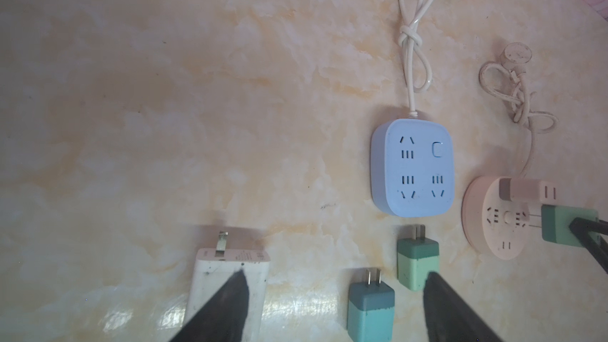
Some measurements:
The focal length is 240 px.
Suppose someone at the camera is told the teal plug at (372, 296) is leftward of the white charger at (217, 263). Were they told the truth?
no

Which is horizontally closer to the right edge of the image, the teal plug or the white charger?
the teal plug

